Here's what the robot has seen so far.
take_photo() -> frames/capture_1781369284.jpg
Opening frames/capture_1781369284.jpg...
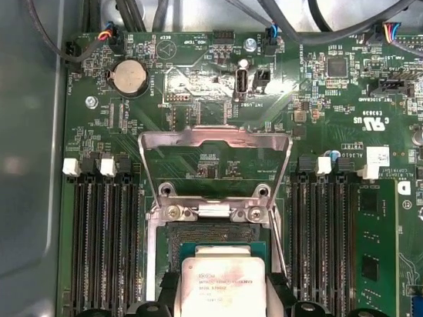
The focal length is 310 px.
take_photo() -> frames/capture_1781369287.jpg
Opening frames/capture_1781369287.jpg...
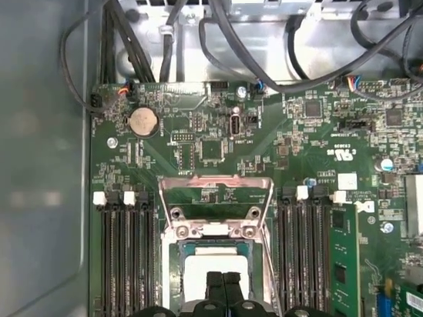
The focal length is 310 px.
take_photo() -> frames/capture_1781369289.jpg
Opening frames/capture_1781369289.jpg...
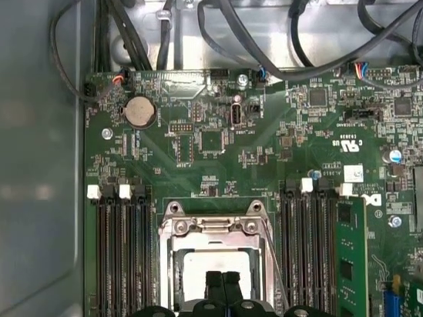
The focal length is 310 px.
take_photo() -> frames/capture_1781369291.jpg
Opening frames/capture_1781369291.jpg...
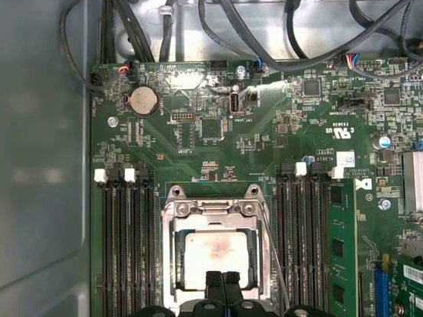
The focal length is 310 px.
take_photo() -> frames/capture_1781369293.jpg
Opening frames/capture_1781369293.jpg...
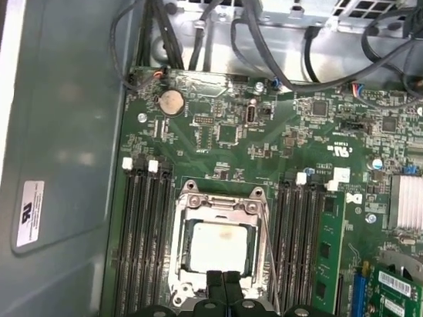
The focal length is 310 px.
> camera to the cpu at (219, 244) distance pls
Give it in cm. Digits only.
23.9
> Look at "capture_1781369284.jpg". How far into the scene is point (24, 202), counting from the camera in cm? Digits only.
14.7
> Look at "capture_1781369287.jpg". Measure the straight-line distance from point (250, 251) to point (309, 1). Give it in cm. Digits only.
15.4
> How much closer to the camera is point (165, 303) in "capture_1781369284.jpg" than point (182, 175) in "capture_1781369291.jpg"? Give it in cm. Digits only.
10.5
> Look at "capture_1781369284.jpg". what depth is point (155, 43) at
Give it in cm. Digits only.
18.6
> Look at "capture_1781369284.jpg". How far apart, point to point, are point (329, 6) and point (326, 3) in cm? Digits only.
0.3
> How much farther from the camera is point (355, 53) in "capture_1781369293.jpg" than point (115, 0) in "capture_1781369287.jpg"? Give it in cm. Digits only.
4.6
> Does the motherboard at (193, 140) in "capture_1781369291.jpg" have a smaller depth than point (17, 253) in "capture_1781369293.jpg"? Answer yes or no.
No
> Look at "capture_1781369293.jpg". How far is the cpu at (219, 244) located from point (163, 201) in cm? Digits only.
5.7
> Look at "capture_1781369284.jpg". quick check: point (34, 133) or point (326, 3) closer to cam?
point (34, 133)
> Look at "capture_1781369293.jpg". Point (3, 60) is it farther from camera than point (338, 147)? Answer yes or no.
No
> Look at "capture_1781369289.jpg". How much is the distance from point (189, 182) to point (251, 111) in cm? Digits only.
6.4
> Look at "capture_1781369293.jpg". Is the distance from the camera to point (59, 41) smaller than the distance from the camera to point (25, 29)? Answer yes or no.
No
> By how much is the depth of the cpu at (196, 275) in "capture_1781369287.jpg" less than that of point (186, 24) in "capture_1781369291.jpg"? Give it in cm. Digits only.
4.1
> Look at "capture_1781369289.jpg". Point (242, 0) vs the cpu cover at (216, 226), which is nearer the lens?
cpu cover at (216, 226)
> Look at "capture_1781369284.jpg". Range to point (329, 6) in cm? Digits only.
20.1
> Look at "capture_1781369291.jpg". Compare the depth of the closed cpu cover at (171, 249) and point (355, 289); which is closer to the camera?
point (355, 289)
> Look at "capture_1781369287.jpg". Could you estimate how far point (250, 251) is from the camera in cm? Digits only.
20.9
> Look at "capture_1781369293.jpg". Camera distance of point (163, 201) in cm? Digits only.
24.8
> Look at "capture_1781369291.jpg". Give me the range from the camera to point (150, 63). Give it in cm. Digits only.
22.8
